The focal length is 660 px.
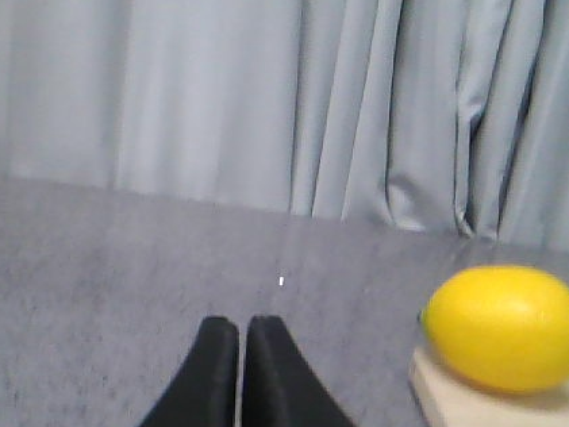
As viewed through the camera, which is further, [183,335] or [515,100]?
[515,100]

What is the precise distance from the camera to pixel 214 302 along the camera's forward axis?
0.490 metres

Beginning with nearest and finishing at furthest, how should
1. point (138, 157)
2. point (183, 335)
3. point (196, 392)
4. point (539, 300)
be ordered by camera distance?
point (196, 392)
point (539, 300)
point (183, 335)
point (138, 157)

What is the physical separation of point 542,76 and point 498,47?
0.063m

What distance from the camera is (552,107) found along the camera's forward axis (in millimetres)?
718

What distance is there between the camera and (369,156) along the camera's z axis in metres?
0.725

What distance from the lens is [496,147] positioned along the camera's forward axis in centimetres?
72.3

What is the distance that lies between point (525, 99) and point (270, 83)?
269 millimetres

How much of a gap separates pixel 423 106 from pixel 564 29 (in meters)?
0.160

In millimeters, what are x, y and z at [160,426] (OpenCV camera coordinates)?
(-15, 25, 80)

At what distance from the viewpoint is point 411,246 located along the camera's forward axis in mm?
698

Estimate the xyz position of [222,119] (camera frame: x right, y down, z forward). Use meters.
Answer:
(-0.067, -0.101, 0.710)

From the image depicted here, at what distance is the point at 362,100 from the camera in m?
0.705

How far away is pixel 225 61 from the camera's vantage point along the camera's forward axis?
0.691 meters

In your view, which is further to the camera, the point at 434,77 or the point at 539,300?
the point at 434,77

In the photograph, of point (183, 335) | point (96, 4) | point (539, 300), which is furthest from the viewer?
point (96, 4)

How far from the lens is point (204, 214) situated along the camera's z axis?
69.5 centimetres

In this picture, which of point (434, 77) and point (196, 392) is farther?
point (434, 77)

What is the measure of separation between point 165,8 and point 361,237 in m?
0.322

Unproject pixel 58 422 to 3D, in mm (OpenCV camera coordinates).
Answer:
(-111, 103, 331)

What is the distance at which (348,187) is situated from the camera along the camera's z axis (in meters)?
0.737

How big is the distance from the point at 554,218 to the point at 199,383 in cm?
76.5

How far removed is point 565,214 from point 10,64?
24.92 inches
